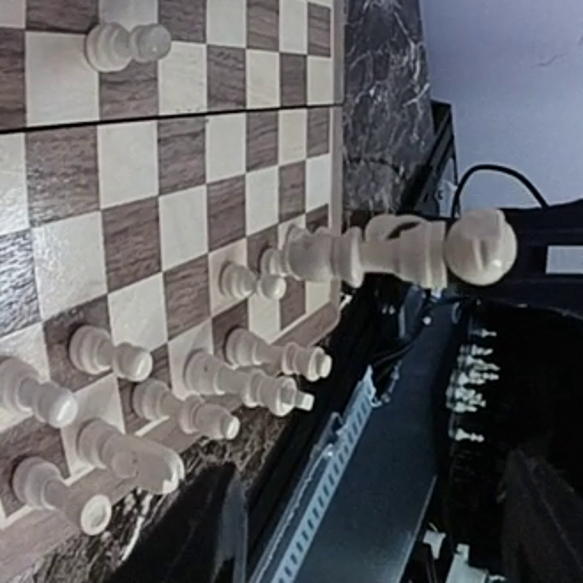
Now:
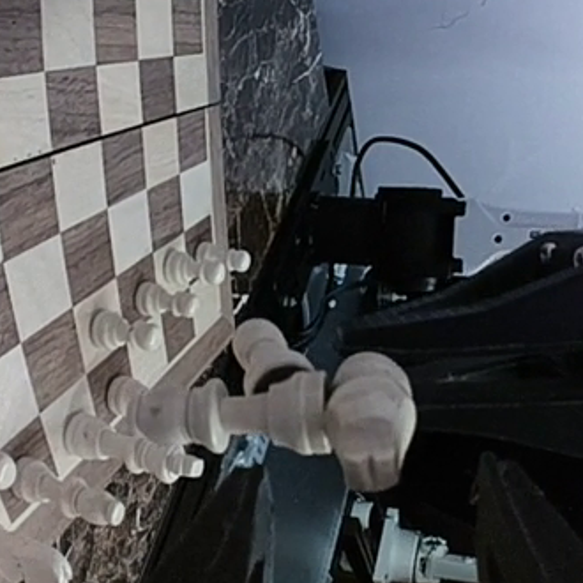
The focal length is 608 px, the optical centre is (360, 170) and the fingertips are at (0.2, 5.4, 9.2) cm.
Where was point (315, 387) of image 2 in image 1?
[438, 228]
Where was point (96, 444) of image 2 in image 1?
[214, 379]
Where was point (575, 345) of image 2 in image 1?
out of view
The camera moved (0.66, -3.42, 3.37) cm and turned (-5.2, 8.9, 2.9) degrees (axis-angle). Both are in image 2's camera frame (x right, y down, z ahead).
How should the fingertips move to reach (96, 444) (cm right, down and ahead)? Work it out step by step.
Match in image 1: (214, 379)
Lens distortion: too large to triangulate
Depth: about 19.6 cm
Right of the camera: about -9.9 cm
Down from the camera: about 10.2 cm
Offset = (right, down, depth) - fingertips = (-9.9, 10.2, 19.6) - (0.2, 5.4, 9.2) = (-10.1, 4.8, 10.4) cm
Would closing now pinch that exact spot? no
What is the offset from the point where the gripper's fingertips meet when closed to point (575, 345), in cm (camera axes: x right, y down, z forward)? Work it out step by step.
Match in image 1: out of view, so can't triangulate
Depth: about 12.5 cm
Right of the camera: about 4.7 cm
Down from the camera: about 3.9 cm
Offset = (right, down, depth) - fingertips = (4.7, 3.9, 12.5) - (0.2, 5.4, 9.2) = (4.5, -1.5, 3.3) cm
Would closing now pinch that exact spot? no
